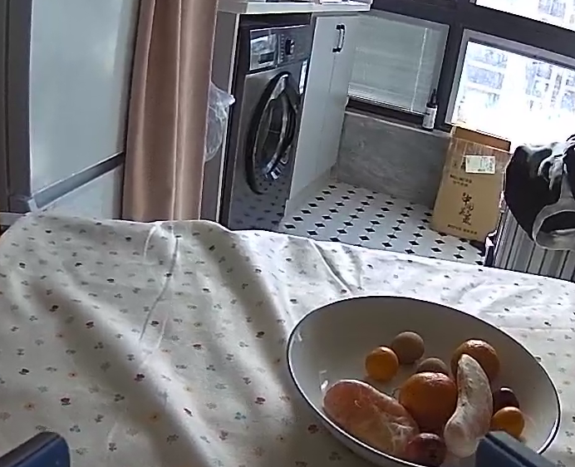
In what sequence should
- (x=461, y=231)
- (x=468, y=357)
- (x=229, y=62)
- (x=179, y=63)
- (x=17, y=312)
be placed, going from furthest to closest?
1. (x=461, y=231)
2. (x=229, y=62)
3. (x=179, y=63)
4. (x=17, y=312)
5. (x=468, y=357)

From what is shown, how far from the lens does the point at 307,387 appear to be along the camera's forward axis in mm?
414

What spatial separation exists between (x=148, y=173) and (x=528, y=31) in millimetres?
2072

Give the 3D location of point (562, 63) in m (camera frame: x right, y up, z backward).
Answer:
(1.298, 0.825, -2.651)

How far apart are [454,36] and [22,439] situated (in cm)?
283.7

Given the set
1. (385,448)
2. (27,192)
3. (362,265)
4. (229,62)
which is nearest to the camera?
(385,448)

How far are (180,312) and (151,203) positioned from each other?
3.090 feet

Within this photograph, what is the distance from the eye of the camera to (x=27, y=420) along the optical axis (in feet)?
1.211

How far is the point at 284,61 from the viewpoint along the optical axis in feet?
6.734

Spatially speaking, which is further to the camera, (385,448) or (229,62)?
(229,62)

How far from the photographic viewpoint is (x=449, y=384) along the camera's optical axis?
41.0cm

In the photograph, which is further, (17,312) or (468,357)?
(17,312)

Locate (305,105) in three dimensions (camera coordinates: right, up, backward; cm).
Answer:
(7.1, 50.6, -241.9)

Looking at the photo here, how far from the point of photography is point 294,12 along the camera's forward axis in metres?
1.994

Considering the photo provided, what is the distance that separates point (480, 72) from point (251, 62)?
59.47 inches

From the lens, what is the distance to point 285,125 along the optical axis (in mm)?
2212

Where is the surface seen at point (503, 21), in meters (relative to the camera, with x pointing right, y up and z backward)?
(1.007, 1.011, -2.667)

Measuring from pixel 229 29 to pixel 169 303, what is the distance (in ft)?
4.330

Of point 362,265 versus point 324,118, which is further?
point 324,118

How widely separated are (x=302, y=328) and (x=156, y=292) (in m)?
0.155

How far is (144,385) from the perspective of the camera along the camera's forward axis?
41.2 centimetres

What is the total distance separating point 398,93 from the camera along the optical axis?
9.867 feet

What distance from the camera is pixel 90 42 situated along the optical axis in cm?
112.6
